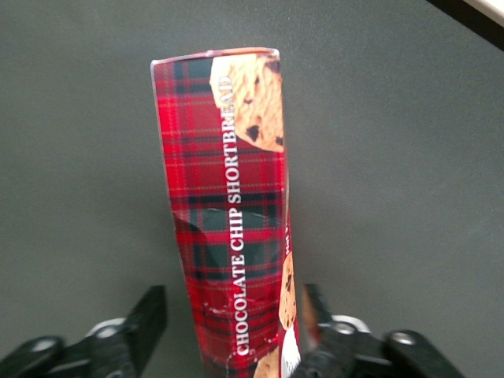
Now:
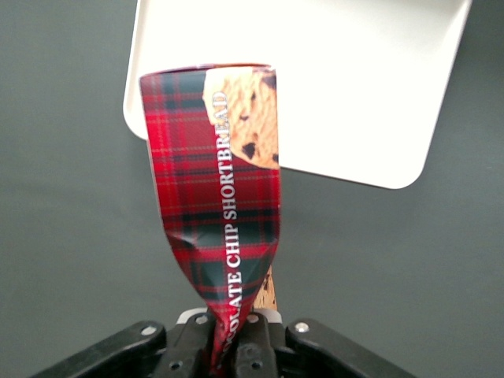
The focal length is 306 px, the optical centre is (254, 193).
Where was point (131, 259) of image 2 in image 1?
[78, 150]
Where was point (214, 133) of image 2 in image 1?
moved
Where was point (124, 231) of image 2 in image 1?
[79, 82]
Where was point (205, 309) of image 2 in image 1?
on the gripper
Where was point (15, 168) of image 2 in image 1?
out of view
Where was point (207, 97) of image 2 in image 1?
moved
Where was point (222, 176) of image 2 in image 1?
moved
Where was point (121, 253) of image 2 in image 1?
[60, 129]
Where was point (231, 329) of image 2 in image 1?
on the gripper
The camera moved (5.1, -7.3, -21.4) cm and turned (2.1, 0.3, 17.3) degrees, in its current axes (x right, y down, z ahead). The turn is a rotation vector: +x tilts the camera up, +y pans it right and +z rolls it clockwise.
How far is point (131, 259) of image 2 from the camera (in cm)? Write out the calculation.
Match in image 1: (78, 150)
Lens distortion: small
Without the rotation = (78, 150) rotated by (-2.1, -0.3, -17.3) degrees = (73, 216)
Shift in x = 73 - 131 = -58 px
Pixels from centre = 73 - 254 = -181 px
Depth = (focal length × move right - pixels from centre × move ahead) / shift = (306 × 5.1 - (-181) × (-21.4)) / (-58) = (1560.6 - 3873.4) / (-58) = -2312.8 / (-58) = 39.9 cm
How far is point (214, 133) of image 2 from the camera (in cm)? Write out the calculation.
Match in image 1: it moved, so can't triangulate
Depth by eye ≈ 9.9 cm
